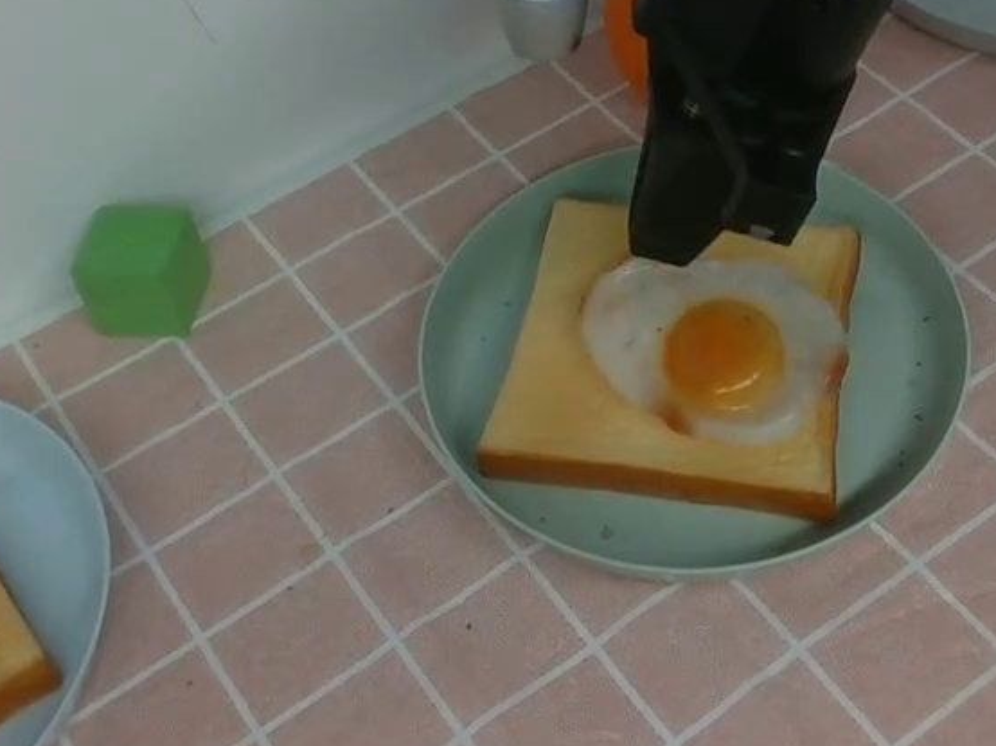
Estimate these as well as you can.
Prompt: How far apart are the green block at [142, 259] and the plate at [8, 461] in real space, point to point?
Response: Looks like 8 centimeters.

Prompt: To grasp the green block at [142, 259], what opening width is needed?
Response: Close to 5 centimeters.

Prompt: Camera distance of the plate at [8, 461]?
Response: I'd estimate 57 centimeters.

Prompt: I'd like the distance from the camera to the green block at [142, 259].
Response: Close to 59 centimeters.

